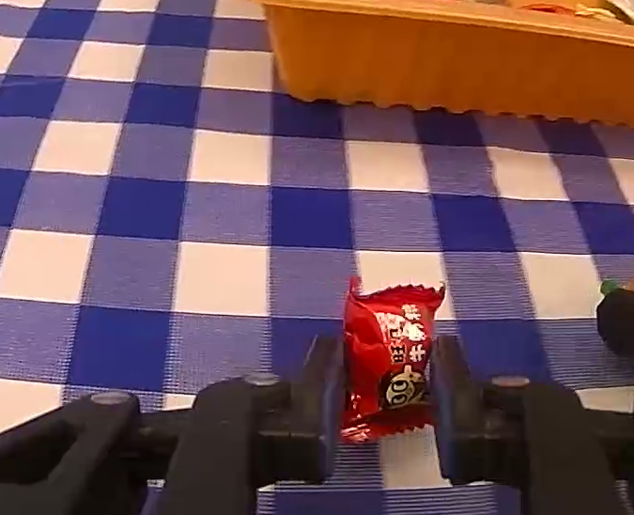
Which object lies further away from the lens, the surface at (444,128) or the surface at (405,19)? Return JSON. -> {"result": "surface at (444,128)"}
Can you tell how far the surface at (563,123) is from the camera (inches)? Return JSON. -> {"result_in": 11.3}
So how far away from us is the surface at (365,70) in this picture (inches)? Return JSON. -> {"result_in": 10.1}
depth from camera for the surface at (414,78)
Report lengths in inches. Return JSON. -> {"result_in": 10.3}
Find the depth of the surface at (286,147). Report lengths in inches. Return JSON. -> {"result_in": 10.1}
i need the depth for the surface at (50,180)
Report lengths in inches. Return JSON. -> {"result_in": 9.1}
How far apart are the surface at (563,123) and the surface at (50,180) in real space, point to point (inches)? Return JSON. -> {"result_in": 8.3}
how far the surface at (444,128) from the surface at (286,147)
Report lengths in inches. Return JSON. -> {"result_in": 2.6}
